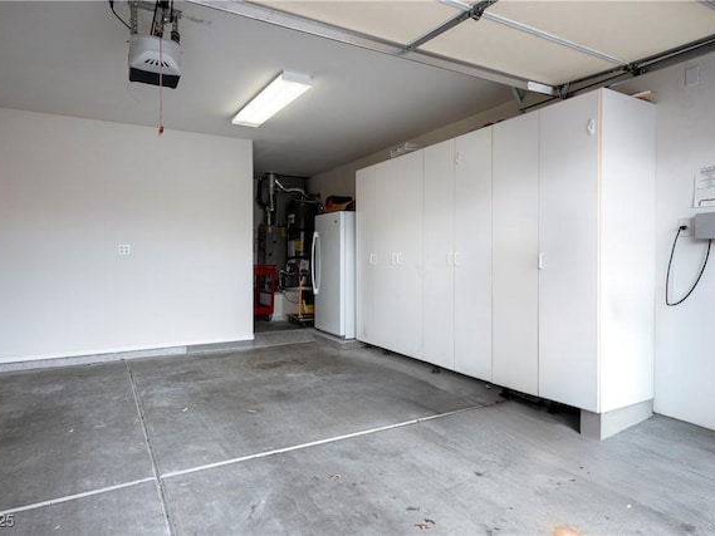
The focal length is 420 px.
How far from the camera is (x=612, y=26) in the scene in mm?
2481

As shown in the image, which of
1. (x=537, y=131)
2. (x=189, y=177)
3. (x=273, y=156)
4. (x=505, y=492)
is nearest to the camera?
(x=505, y=492)

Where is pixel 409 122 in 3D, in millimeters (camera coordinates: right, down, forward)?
(618, -1758, 5102)

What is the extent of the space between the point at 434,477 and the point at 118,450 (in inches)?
78.5

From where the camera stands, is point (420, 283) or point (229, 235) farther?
point (229, 235)

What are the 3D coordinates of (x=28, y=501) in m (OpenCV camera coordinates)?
(-1.68, 1.19, 2.10)

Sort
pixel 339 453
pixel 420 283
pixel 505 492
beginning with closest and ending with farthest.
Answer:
pixel 505 492, pixel 339 453, pixel 420 283

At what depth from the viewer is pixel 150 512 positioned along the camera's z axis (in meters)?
2.02

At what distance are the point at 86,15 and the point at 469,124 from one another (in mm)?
3798

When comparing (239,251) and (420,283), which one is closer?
(420,283)

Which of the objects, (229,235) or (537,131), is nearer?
(537,131)

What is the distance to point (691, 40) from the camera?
8.81ft

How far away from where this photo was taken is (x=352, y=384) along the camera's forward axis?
4117 millimetres

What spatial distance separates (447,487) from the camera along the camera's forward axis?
2282 millimetres

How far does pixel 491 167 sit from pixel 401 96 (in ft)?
4.09

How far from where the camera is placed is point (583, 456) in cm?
266

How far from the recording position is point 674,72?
3.11m

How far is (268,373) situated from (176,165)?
2.98m

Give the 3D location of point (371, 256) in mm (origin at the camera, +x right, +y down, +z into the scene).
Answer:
(177, -147, 5504)

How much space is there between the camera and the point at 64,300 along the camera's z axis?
15.7 feet

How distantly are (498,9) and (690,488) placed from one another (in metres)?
2.76

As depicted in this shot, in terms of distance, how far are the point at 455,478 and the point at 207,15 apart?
128 inches

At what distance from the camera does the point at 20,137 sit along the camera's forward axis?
15.1 feet
